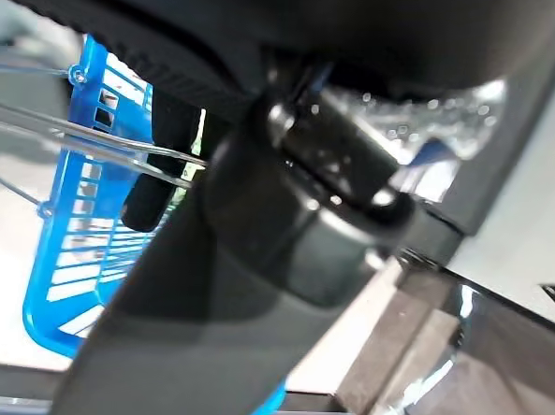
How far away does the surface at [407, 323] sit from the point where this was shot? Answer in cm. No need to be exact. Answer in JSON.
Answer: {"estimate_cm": 86}
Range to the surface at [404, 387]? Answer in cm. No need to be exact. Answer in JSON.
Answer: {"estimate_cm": 85}
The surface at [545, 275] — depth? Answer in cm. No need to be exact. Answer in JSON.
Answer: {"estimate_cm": 60}
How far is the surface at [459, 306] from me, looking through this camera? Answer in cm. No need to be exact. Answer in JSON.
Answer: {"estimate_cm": 85}
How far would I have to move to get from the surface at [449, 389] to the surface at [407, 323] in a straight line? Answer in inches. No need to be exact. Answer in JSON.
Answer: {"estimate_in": 10}
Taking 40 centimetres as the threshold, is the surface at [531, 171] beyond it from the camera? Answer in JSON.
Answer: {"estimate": true}
